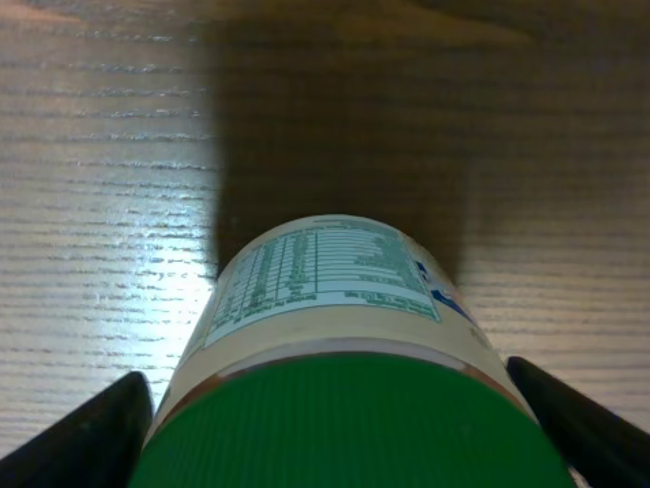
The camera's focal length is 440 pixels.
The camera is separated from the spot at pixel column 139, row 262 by 11.9 cm.
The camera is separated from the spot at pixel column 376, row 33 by 10.0 cm.
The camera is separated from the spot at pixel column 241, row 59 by 10.1 cm.
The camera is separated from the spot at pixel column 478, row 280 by 12.2 cm.
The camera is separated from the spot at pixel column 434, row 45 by 10.1 cm.
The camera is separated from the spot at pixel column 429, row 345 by 6.6 cm.
